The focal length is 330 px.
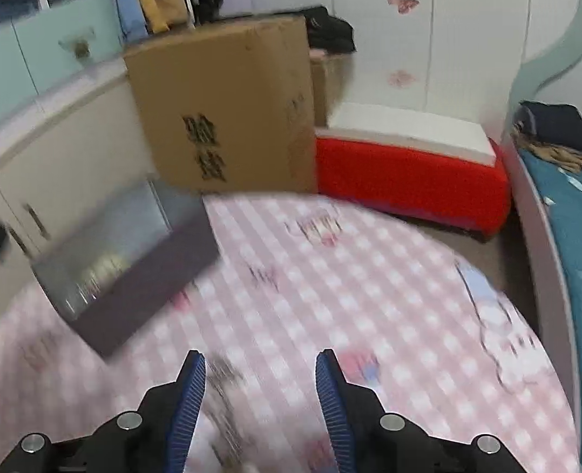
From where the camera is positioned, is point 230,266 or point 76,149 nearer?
point 230,266

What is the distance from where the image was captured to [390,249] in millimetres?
297

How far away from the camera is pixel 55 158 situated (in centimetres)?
67.0

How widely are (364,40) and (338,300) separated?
1303mm

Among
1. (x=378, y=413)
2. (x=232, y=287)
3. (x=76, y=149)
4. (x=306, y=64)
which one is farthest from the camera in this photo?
(x=306, y=64)

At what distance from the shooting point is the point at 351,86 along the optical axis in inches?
53.27

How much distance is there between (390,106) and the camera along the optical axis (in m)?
1.356

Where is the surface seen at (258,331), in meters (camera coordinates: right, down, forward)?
(-0.024, 0.072, 0.245)

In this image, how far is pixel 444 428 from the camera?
0.581 feet

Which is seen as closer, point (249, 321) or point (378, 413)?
point (378, 413)

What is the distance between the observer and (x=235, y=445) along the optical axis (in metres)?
0.180

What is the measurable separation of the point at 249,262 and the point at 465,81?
1.341 metres

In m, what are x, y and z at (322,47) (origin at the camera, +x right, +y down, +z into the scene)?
(0.125, -0.682, 1.063)

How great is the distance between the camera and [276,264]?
29.4cm

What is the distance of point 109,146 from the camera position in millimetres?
836

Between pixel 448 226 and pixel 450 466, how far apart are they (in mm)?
1422

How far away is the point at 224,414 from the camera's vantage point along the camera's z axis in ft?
0.646

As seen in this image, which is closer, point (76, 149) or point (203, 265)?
point (203, 265)

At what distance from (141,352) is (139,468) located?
0.661 feet

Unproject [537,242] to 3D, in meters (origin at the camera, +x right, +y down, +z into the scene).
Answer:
(0.742, -0.009, 0.802)

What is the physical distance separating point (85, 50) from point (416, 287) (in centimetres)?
102.2

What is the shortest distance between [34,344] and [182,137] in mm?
789

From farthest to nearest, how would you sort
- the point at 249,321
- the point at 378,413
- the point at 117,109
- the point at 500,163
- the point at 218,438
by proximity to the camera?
the point at 500,163 > the point at 117,109 > the point at 249,321 > the point at 218,438 > the point at 378,413
